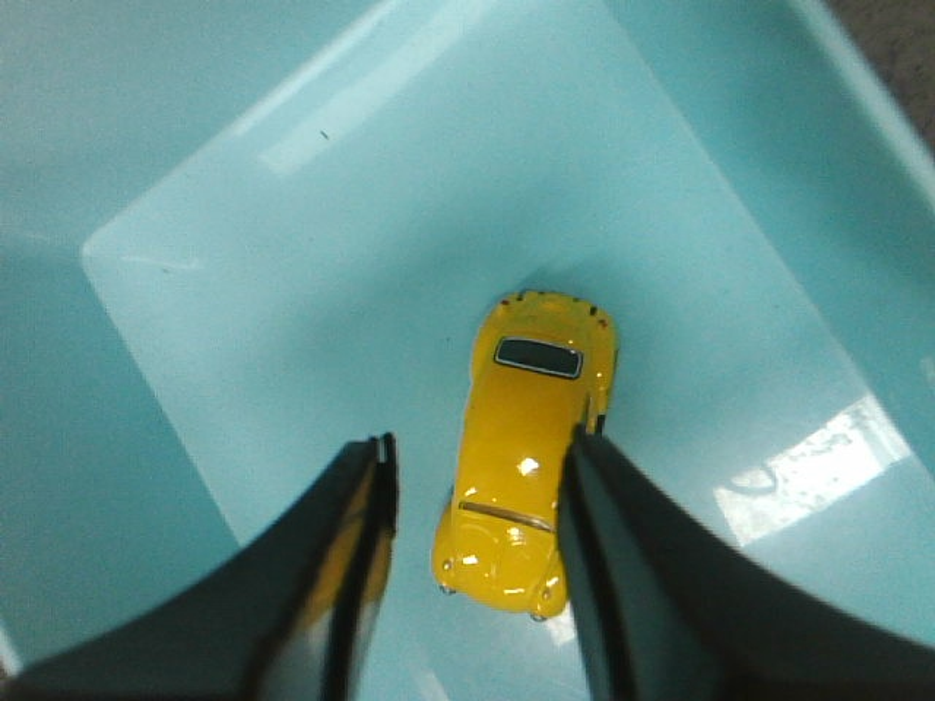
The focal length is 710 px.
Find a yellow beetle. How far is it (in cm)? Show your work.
Location: (544, 364)
Edges: (493, 606), (558, 293)
Size in pixels = sqrt((558 - 493)^2 + (606 - 293)^2) = 320 px
Physical size: about 10.0 cm
Distance = focal length * physical size / size in pixels = 710 * 10.0 / 320 = 22.2 cm
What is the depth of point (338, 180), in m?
0.260
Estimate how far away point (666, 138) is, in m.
0.235
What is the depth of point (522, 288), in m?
0.246
